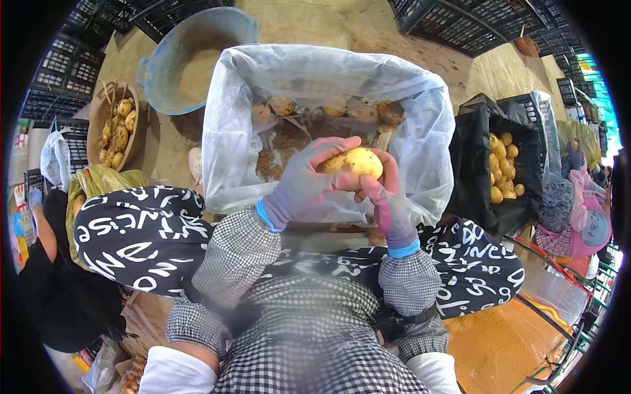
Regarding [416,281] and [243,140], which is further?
[243,140]

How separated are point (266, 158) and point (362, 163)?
1.295 feet

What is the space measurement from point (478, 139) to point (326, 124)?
465mm

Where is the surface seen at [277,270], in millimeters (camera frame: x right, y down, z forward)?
(-74, 123, 341)

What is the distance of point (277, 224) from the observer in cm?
26.9

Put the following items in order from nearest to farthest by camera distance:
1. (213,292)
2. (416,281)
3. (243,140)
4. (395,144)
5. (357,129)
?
(213,292)
(416,281)
(243,140)
(395,144)
(357,129)

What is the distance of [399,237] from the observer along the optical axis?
30.0 centimetres

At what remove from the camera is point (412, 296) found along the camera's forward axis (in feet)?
0.946

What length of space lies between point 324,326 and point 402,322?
0.489ft

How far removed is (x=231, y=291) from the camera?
24.9 centimetres

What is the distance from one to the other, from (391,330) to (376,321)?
0.115ft

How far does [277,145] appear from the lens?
0.588 m

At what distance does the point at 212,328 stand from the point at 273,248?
0.153 metres

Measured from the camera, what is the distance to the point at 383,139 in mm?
321

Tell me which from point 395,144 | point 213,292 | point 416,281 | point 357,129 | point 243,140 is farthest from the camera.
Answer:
point 357,129

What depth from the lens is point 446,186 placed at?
380 mm

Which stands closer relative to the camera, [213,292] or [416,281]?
[213,292]

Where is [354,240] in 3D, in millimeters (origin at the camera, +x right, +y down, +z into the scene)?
(88, 97, 491)

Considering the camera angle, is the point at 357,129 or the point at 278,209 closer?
the point at 278,209

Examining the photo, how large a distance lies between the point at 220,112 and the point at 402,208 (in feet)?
1.191

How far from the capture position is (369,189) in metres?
0.272

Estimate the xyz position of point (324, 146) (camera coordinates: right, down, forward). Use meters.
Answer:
(0.007, -0.074, 0.271)

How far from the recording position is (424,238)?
470 millimetres
